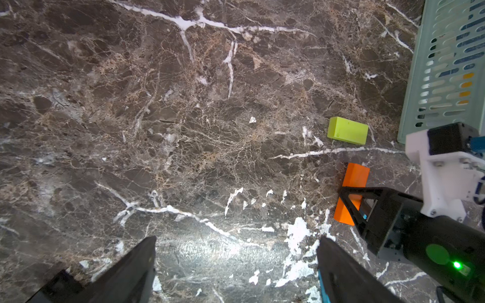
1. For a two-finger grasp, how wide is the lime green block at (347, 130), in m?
0.031
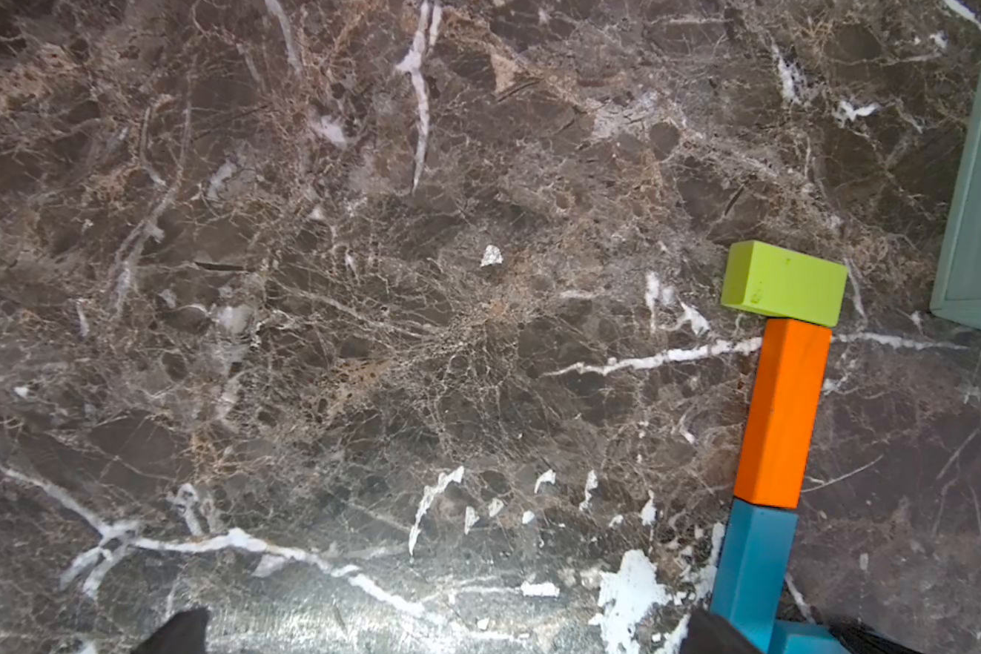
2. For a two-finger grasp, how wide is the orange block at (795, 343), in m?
0.033
